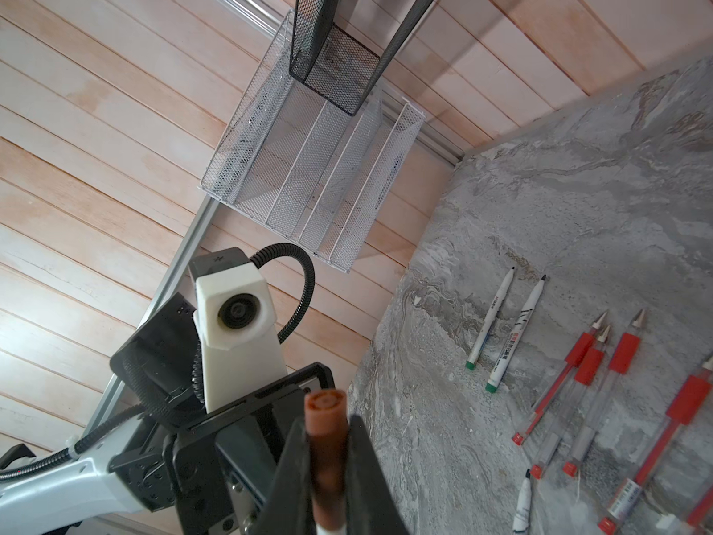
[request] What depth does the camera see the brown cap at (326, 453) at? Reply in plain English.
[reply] The distance between the camera and the brown cap at (326, 453) comes out to 0.076 metres.
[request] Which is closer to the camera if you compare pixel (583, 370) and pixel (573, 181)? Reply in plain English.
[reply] For pixel (583, 370) versus pixel (573, 181), closer to the camera is pixel (583, 370).
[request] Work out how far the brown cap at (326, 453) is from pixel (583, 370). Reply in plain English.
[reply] The direct distance between the brown cap at (326, 453) and pixel (583, 370) works out to 0.284 metres.
